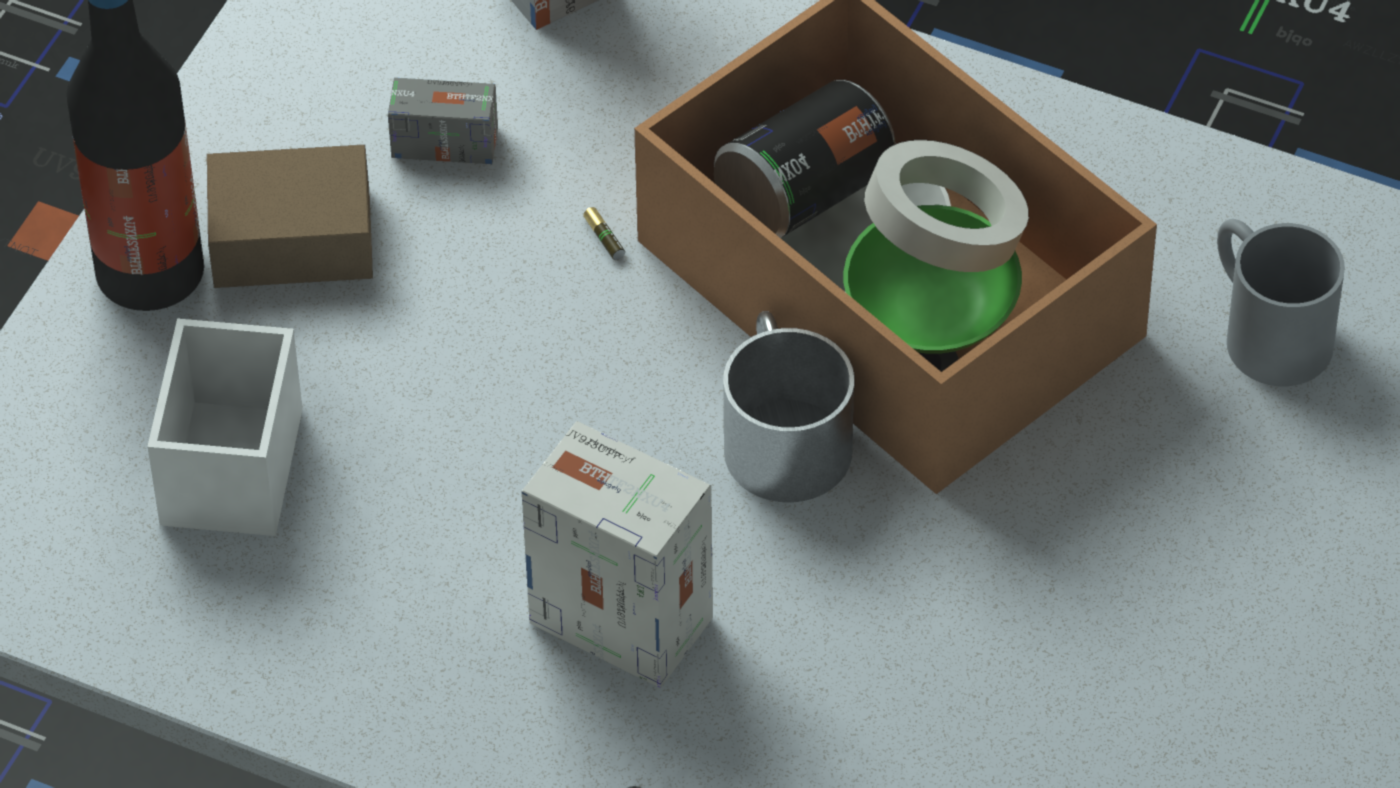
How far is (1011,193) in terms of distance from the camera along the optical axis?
3.493 m

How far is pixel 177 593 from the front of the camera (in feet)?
11.198

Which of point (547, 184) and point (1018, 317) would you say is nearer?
point (1018, 317)

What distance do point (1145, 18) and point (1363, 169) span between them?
0.888ft

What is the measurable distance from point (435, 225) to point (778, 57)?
26.8 centimetres

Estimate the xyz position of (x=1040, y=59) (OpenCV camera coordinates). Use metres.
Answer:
(0.322, -0.317, 4.886)

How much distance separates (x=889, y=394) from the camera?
342.8cm

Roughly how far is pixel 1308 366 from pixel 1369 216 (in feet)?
0.517

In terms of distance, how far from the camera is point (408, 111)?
360.8cm

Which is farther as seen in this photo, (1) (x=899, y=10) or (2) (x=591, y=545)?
(1) (x=899, y=10)

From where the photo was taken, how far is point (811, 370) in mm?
3472

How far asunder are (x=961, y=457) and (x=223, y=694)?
1.694 ft

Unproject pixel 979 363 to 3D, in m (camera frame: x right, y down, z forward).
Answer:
(0.183, -0.020, 3.384)

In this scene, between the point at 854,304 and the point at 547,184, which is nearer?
the point at 854,304

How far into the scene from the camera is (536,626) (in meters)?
3.393

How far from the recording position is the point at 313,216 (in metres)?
3.547

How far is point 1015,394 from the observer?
3.450 m
